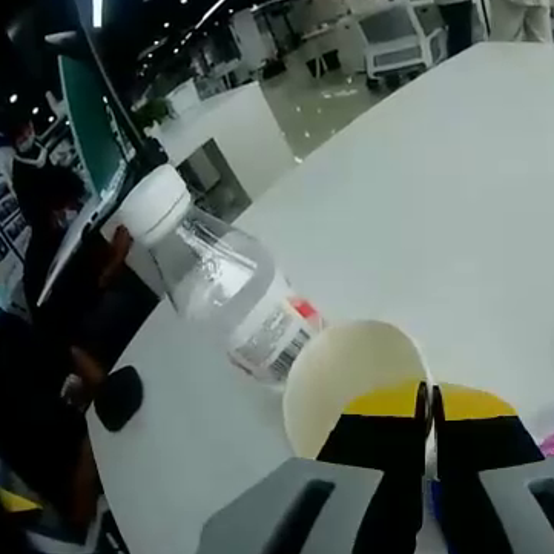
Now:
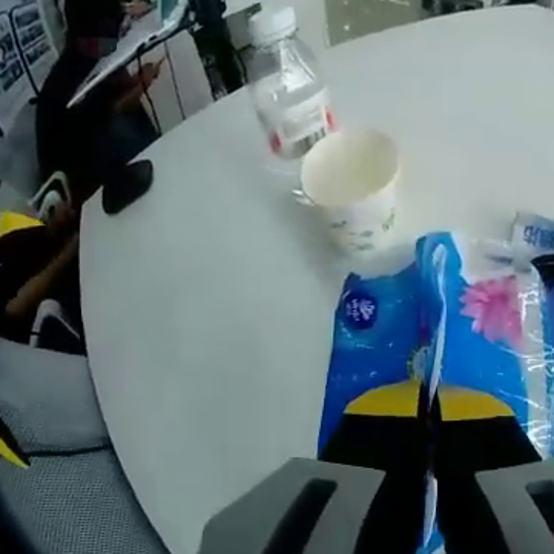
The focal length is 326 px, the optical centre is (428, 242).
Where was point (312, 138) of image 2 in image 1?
[291, 349]
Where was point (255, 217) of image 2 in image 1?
[268, 436]
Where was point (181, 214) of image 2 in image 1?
[184, 435]
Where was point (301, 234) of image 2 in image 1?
hidden
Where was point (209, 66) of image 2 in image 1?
hidden
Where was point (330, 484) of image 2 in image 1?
on the gripper
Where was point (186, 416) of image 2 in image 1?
out of view
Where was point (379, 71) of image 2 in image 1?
[351, 184]
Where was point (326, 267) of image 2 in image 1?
hidden
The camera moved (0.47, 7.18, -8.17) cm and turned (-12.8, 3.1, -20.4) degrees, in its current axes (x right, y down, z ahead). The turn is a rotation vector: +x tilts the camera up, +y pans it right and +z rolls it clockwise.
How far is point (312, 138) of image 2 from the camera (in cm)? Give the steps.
Match in image 1: (291, 349)
Lens distortion: too large to triangulate
Depth ≈ 22.8 cm
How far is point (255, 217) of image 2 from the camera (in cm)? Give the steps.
Match in image 1: (268, 436)
Lens distortion: too large to triangulate
Depth ≈ 27.9 cm
